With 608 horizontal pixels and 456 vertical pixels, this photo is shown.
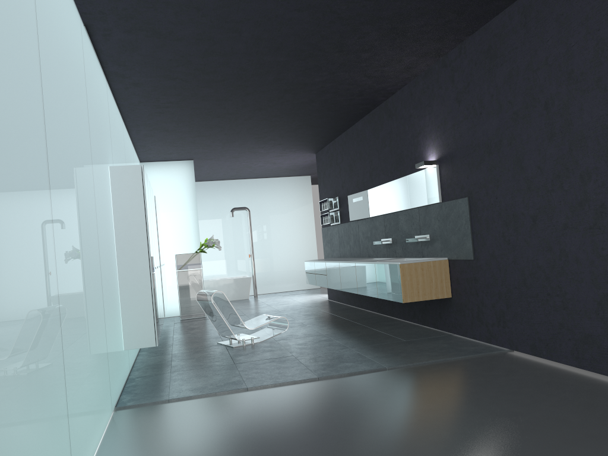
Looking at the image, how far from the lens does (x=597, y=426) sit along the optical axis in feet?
12.1

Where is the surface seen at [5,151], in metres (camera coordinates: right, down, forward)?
(-1.36, -0.40, 2.40)

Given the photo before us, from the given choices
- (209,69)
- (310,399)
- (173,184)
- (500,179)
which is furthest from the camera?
(173,184)

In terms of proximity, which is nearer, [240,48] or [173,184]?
[240,48]

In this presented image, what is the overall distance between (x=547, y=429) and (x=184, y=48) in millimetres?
5224

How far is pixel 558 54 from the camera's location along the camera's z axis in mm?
5006

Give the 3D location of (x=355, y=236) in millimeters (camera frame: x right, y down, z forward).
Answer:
(1090, -60, 11040)

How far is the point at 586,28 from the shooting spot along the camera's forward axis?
183 inches

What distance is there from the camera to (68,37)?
4.29m

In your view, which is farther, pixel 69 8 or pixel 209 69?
pixel 209 69

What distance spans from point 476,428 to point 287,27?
4.36 meters

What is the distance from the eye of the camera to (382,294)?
7.89 metres

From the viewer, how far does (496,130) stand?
6.05m

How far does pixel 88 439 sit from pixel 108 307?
177 cm

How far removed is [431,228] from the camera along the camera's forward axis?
774 centimetres

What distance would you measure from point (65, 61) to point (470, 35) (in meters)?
4.63

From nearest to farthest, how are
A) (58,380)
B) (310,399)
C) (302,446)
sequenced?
(58,380) → (302,446) → (310,399)

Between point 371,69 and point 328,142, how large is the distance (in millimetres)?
4971

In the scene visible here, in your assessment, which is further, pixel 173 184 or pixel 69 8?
pixel 173 184

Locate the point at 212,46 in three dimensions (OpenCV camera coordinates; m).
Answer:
(-1.05, -2.21, 6.04)

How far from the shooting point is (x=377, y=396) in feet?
15.8

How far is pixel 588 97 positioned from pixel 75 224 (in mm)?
4459

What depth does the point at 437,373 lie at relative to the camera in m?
5.46
